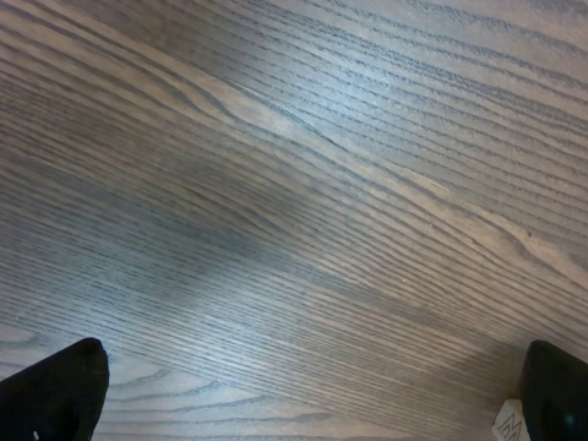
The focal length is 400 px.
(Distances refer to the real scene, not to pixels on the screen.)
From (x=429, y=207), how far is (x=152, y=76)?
16.1 cm

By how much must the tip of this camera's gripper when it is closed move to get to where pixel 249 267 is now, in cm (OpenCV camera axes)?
(-2.7, -0.8, 12.8)

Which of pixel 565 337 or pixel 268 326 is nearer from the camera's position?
pixel 268 326

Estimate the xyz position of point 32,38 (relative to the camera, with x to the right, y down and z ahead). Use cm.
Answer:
(-11.3, -7.9, 17.6)

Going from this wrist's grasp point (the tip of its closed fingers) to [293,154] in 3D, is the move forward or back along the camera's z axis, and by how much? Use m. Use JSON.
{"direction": "forward", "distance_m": 0.112}

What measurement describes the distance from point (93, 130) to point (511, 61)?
216 mm

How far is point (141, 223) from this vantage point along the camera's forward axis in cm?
20.7

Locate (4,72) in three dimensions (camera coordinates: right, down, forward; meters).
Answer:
(-0.127, -0.065, 0.178)

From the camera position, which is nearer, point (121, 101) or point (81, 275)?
point (121, 101)

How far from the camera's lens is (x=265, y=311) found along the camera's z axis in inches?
9.16

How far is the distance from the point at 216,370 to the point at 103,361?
0.157m

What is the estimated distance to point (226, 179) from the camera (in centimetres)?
20.6

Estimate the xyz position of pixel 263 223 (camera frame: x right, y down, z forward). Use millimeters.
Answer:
(-16, 2, 216)

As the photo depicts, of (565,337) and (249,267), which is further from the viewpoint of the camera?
(565,337)

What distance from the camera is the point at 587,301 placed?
267 millimetres

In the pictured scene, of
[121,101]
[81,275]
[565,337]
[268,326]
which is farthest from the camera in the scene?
[565,337]

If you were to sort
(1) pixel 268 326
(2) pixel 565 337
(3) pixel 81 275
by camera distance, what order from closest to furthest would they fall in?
(3) pixel 81 275 < (1) pixel 268 326 < (2) pixel 565 337

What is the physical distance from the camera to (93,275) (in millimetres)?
212

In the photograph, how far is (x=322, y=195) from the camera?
216mm

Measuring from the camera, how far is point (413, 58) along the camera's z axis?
20.1 centimetres

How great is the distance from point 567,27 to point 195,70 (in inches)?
7.78

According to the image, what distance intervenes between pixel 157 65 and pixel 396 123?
122mm

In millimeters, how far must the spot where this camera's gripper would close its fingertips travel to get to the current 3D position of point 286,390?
174

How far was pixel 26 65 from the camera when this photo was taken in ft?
0.585

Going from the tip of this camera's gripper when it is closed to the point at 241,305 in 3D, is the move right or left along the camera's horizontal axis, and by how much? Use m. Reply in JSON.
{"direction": "left", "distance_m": 0.032}

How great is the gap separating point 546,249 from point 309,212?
159 mm

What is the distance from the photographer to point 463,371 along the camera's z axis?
26.9 centimetres
